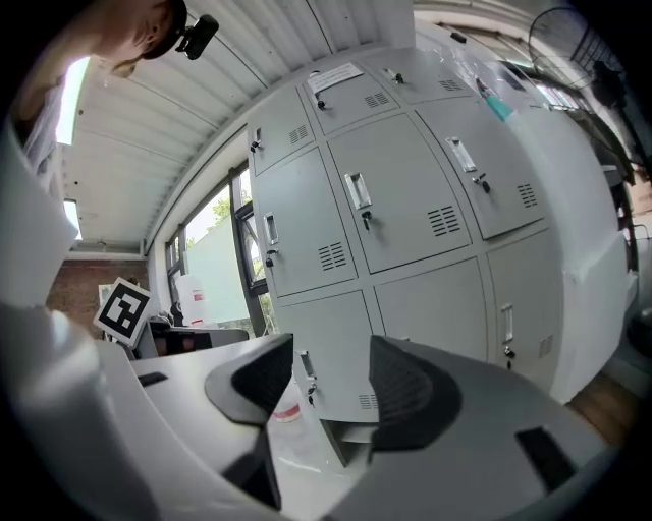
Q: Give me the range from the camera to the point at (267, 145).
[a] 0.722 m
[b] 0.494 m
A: [b] 0.494 m
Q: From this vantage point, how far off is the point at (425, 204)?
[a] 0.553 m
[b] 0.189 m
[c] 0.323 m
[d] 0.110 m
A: [c] 0.323 m
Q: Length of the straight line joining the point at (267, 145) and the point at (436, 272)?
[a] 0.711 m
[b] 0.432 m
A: [a] 0.711 m
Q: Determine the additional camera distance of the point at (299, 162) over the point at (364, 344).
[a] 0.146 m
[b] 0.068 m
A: [b] 0.068 m
